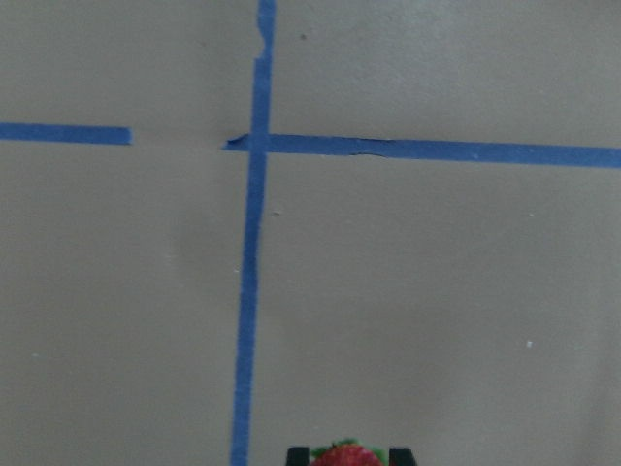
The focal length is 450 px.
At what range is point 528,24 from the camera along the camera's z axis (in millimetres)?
240

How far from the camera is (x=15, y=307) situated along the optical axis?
275 millimetres

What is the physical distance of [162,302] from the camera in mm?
263

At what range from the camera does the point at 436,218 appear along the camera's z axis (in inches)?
9.65

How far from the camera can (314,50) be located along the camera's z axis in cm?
25.4

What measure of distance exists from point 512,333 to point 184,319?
18.3 cm

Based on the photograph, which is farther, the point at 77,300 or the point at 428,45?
the point at 77,300

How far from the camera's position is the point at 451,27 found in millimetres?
245

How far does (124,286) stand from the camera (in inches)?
10.48

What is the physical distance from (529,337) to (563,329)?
1.8 cm

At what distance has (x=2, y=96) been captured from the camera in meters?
0.277

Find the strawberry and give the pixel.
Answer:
(346, 453)

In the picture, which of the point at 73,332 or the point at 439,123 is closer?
the point at 439,123

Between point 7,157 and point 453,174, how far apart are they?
26.7cm

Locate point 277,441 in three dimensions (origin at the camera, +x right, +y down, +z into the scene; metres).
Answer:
(-0.020, 0.119, 0.254)

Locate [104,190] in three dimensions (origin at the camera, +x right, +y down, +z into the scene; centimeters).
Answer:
(-12.4, -2.4, 26.8)

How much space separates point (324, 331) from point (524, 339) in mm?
107
